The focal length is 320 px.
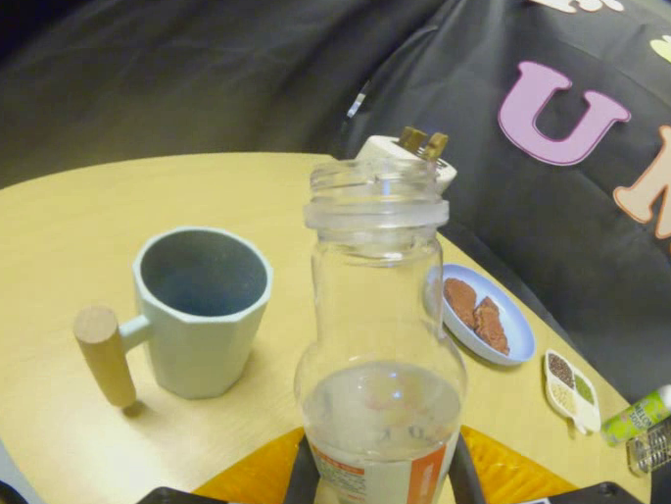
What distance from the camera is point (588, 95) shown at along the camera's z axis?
0.522 metres

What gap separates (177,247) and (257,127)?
2.088ft

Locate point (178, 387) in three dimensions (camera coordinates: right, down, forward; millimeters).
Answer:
(-111, 98, 181)

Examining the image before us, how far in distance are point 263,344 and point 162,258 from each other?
131 mm

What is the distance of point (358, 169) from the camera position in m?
0.084

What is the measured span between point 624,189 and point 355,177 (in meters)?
0.809

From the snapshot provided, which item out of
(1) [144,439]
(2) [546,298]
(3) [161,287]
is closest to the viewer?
(1) [144,439]

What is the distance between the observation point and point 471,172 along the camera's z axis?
0.807 metres

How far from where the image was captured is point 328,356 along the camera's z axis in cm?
9.3

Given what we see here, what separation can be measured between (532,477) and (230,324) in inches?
5.96

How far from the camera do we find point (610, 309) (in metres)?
0.576

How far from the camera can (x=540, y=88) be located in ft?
1.996

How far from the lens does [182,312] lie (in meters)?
0.244

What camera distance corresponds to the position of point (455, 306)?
42.8cm

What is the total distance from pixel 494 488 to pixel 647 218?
2.681ft

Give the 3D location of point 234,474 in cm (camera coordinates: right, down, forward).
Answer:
(-4.2, 8.8, 8.5)

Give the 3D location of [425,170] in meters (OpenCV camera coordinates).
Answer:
(0.024, -0.027, 0.085)

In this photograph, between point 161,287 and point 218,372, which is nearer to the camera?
point 218,372

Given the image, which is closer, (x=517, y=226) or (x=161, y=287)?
(x=161, y=287)

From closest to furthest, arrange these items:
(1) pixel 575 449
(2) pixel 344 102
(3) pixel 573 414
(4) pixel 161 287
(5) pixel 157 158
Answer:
(4) pixel 161 287
(1) pixel 575 449
(3) pixel 573 414
(5) pixel 157 158
(2) pixel 344 102

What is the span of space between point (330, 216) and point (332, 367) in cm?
5.1

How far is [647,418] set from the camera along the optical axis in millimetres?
245

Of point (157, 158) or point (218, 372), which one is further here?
point (157, 158)
